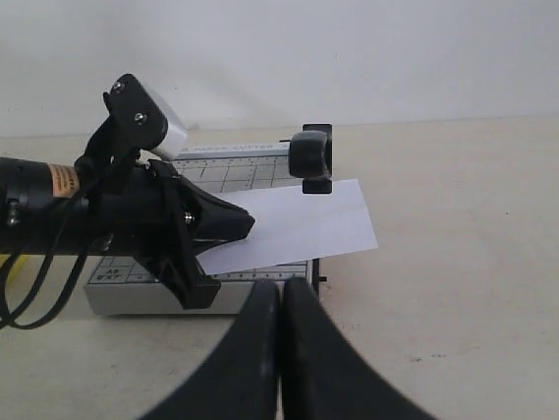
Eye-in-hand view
Query: Distance of the point at [406, 380] from the lens?
(1) 33.1 centimetres
(2) 16.7 centimetres
Result: (1)
Query: I want the one farther from the camera, the point at [478, 102] or the point at [340, 224].
(1) the point at [340, 224]
(2) the point at [478, 102]
Result: (2)
Query: Between the point at [533, 147] and the point at [340, 224], how far is it?
(1) 66.2 centimetres
(2) 15.3 centimetres
(3) 138.0 centimetres
(4) 31.8 centimetres
Result: (4)
Query: Looking at this photo, what's the depth of the point at [533, 147]?
(1) 57.2 centimetres
(2) 253.6 centimetres
(3) 120.4 centimetres
Result: (1)
Query: Tell me the distance from the viewpoint to the point at [139, 96].
(1) 13.0 centimetres
(2) 28.4 centimetres
(3) 5.9 centimetres
(4) 2.7 centimetres
Result: (2)
Query: Where along the depth axis is the point at [129, 202], counting from the camera?
(1) 16.2 centimetres
(2) 31.1 centimetres
(3) 59.8 centimetres
Result: (2)
